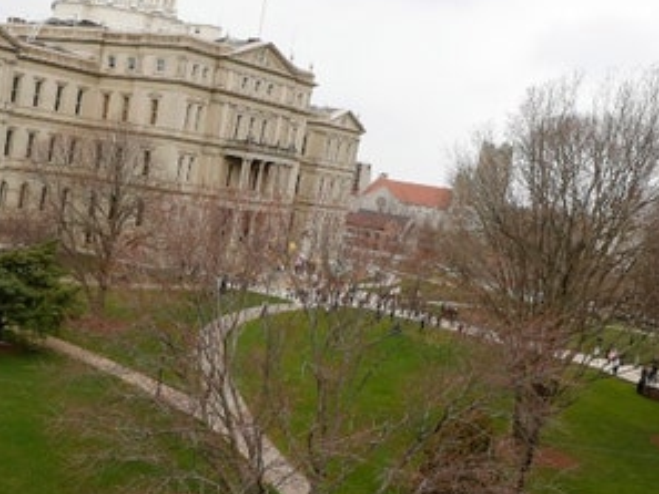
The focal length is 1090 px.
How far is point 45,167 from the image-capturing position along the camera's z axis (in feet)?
218

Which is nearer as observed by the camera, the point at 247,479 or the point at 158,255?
the point at 247,479

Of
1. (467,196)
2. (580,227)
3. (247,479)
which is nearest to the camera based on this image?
(247,479)

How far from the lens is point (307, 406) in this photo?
43.2 meters

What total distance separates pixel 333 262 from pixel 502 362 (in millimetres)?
6208

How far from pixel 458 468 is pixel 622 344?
164ft

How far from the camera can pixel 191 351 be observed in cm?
2484

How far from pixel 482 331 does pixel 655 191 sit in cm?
991

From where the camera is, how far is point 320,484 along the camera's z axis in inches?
900

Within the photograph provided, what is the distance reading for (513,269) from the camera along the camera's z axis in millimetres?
41034

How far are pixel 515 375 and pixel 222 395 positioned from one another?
7.76m

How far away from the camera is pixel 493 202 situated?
44.9m

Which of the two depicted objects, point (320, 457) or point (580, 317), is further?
point (580, 317)

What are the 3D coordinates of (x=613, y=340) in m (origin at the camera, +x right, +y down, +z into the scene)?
(16.13, 5.55, 71.40)

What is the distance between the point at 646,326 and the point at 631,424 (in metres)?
5.31

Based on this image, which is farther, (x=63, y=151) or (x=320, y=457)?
(x=63, y=151)

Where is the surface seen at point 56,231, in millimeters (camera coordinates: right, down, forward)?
(-14114, -828, 55744)

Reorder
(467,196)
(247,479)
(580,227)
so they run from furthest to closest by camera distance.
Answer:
(467,196) > (580,227) > (247,479)

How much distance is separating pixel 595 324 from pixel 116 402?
21.2 metres

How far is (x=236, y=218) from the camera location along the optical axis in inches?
1560

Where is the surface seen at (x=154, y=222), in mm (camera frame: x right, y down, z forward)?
(-8451, -1196, 52727)

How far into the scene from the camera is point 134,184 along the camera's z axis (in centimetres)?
5758

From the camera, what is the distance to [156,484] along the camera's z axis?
2306 centimetres
